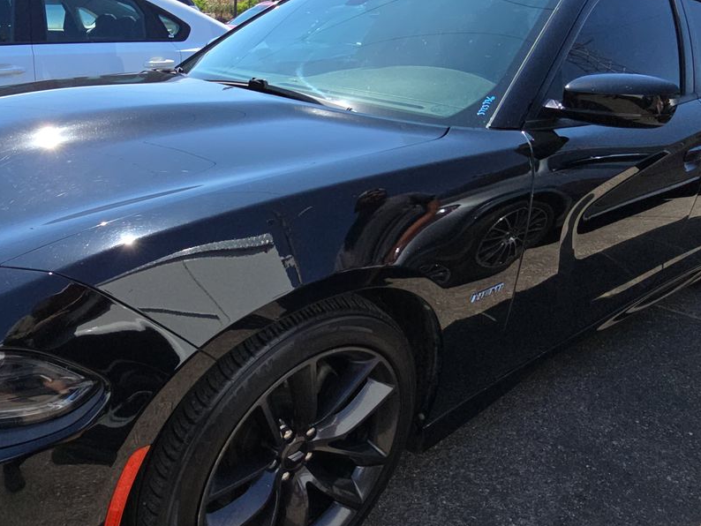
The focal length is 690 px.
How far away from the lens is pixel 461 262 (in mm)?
1845

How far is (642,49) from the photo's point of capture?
2.76m

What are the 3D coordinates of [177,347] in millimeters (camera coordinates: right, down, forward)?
(-327, 157, 1260)

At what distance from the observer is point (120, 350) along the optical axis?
1198 mm

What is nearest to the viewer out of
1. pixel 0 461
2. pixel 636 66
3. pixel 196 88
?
pixel 0 461

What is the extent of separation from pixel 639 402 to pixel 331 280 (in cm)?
187

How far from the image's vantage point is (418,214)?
171cm

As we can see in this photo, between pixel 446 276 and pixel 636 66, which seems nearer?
pixel 446 276

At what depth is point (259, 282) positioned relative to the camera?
1376 mm

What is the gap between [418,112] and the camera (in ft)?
6.85

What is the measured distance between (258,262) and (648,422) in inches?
77.5

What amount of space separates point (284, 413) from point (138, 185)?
632mm

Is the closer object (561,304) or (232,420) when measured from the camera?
(232,420)

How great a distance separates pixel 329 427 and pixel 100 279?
75 centimetres

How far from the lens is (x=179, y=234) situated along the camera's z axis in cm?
129

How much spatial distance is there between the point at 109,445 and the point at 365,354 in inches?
27.2

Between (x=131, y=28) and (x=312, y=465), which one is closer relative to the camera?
(x=312, y=465)

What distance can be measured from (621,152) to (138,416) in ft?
6.07

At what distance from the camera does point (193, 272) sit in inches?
50.8

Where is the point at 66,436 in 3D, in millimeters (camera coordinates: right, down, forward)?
(-494, 301, 1151)

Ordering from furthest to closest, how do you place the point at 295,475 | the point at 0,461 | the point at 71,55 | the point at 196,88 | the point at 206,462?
the point at 71,55 → the point at 196,88 → the point at 295,475 → the point at 206,462 → the point at 0,461

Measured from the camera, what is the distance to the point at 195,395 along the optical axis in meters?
1.35

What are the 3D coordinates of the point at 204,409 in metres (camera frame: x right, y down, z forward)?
(-0.29, 0.29, 1.35)
